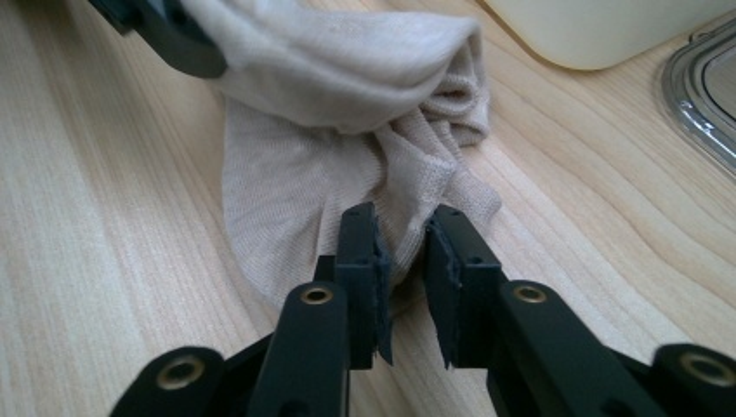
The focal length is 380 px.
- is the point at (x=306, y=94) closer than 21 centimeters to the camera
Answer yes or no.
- yes
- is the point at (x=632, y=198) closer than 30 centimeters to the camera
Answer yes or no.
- yes
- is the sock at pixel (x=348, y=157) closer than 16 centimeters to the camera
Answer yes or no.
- yes
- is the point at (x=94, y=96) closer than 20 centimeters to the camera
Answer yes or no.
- yes
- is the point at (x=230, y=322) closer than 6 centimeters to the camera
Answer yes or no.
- no
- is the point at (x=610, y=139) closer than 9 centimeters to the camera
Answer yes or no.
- no
